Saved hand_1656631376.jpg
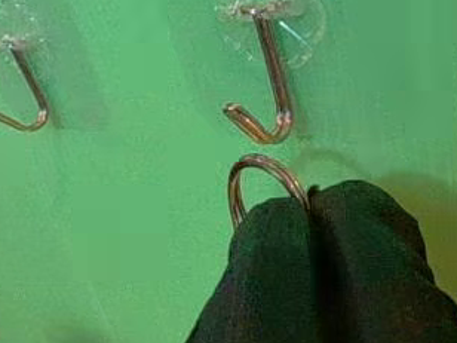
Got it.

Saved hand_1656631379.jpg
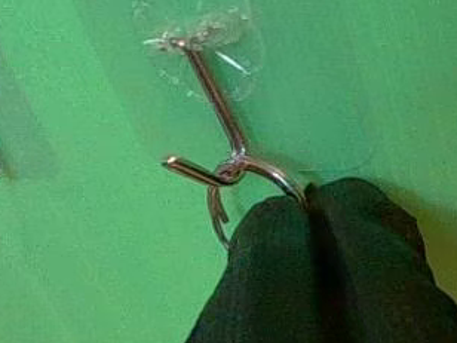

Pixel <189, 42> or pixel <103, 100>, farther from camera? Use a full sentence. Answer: Between pixel <103, 100> and pixel <189, 42>, the one that lies farther from the camera is pixel <103, 100>.
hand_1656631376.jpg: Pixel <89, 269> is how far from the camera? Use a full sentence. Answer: Pixel <89, 269> sits 8.5 inches from the camera.
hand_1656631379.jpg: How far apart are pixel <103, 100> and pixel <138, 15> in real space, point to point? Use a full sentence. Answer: The real-world distance between pixel <103, 100> and pixel <138, 15> is approximately 1.0 inches.
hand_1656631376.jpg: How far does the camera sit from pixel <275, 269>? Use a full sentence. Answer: The depth of pixel <275, 269> is 2.9 inches.
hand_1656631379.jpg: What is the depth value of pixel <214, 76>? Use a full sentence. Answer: Measured from the camera, pixel <214, 76> is 4.0 inches away.
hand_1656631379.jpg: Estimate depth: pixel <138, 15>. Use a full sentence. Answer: Pixel <138, 15> has a depth from the camera of 4.2 inches.
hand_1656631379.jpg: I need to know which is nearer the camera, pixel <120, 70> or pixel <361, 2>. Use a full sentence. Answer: Between pixel <120, 70> and pixel <361, 2>, the one more in the foreground is pixel <361, 2>.
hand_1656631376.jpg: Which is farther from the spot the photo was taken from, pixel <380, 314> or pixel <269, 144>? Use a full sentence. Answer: Of pixel <380, 314> and pixel <269, 144>, the camera is farther from pixel <269, 144>.
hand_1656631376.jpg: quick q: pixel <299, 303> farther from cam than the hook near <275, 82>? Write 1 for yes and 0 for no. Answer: 0
